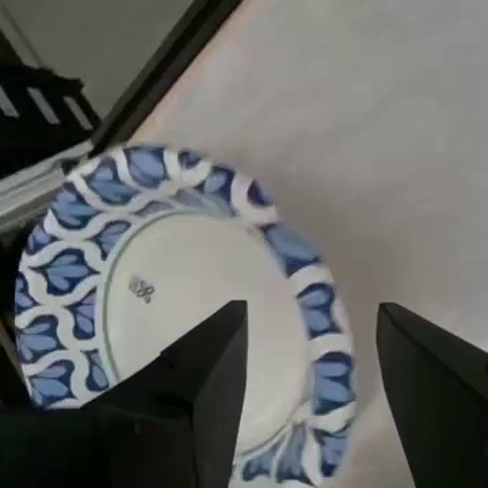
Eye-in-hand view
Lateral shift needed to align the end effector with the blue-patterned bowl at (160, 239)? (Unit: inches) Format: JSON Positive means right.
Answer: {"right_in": -2.7}
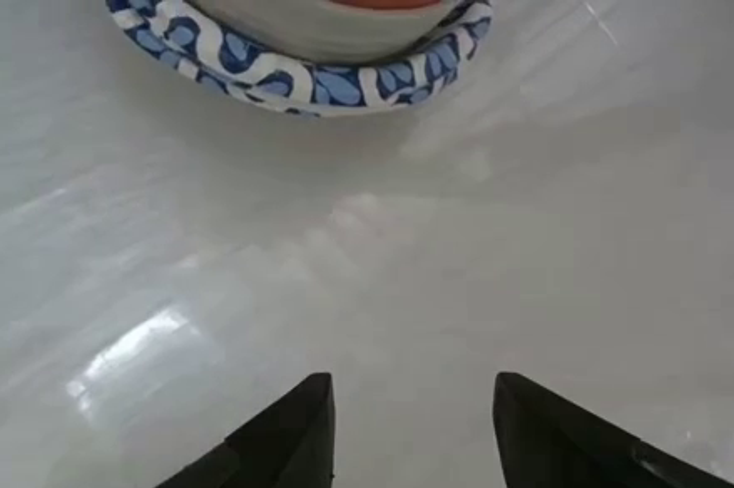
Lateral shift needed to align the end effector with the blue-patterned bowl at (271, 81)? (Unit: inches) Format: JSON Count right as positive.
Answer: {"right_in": -1.8}
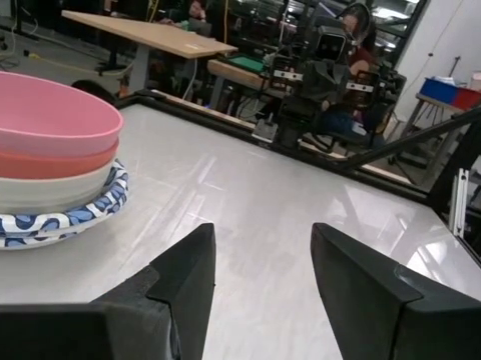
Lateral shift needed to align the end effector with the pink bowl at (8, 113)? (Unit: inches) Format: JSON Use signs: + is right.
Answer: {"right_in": -9.4}
